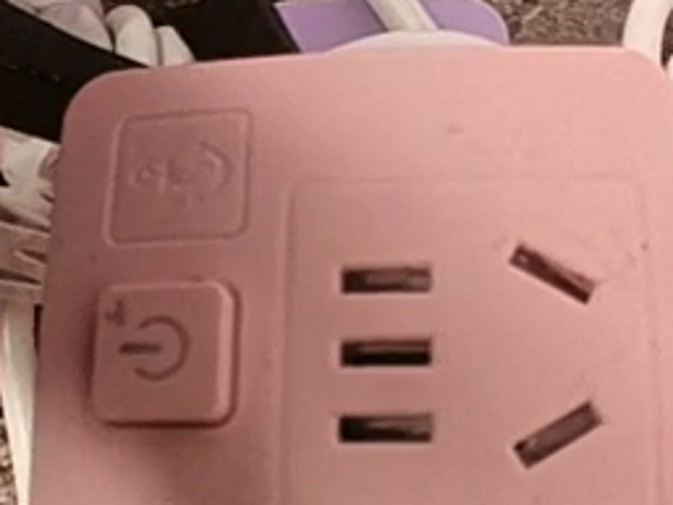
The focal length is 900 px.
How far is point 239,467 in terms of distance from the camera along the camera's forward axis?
7.0 centimetres

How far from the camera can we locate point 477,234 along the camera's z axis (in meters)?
0.074

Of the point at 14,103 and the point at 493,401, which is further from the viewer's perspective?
the point at 14,103

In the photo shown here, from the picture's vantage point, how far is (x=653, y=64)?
0.078 metres

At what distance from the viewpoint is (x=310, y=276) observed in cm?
7.5

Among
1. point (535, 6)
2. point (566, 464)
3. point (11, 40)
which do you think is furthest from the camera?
point (535, 6)

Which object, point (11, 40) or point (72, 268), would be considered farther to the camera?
point (11, 40)

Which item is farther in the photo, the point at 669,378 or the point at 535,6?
the point at 535,6

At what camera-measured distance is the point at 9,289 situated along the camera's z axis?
0.139m

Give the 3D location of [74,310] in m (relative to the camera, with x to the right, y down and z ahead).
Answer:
(-0.023, 0.005, 0.076)

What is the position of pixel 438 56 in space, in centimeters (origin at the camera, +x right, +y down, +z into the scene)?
(0.9, -1.8, 8.0)

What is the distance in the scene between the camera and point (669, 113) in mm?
76

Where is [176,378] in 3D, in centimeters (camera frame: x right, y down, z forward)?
(-1.3, 1.0, 7.2)

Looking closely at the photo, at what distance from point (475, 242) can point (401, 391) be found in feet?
0.046

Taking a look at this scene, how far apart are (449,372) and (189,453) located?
22 mm

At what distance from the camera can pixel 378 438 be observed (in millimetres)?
70

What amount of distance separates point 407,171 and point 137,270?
25 mm

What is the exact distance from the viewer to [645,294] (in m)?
0.071

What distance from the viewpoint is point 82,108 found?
8.4 cm

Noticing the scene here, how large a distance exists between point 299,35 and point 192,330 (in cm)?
9.2

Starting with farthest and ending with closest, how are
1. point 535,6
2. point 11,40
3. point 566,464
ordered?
1. point 535,6
2. point 11,40
3. point 566,464

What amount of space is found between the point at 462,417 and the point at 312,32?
0.099 meters
